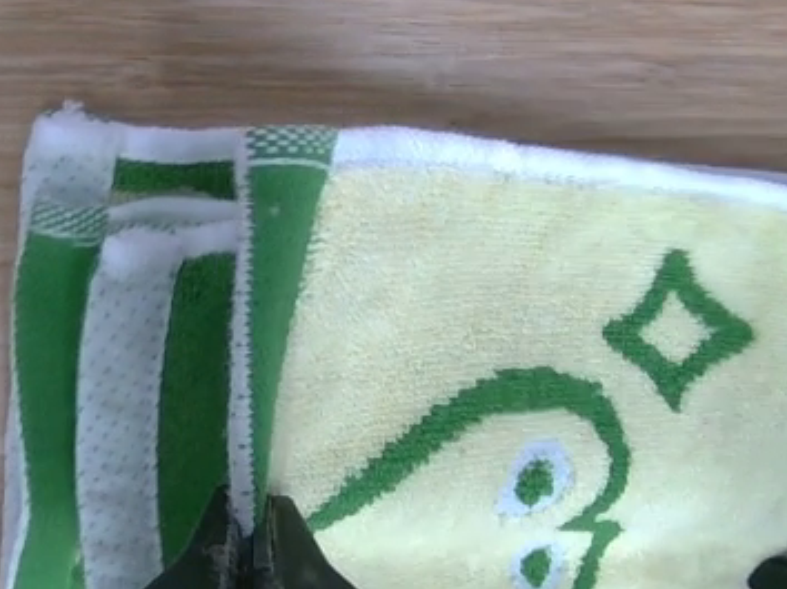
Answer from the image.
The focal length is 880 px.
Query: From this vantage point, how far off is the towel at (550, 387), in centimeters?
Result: 20.0 centimetres.
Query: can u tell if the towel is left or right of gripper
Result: Right.
